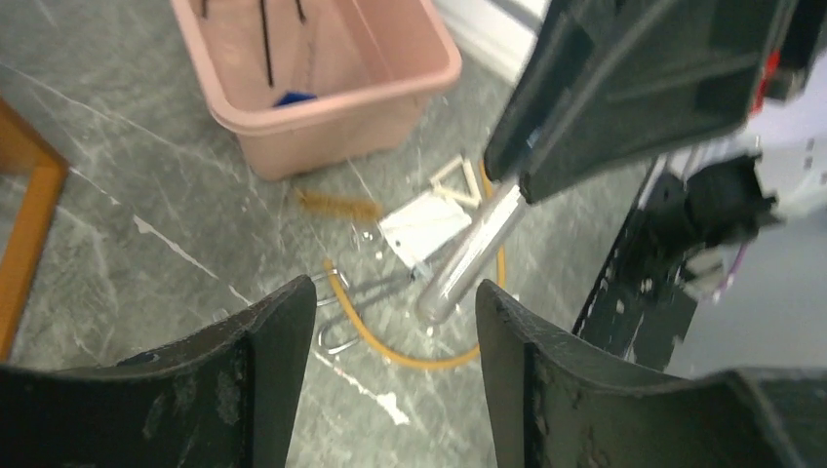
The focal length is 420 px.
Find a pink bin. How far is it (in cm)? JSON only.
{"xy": [369, 56], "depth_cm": 50.7}
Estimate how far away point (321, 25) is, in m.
0.523
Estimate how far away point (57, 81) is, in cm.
42.3
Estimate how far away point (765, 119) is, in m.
0.643
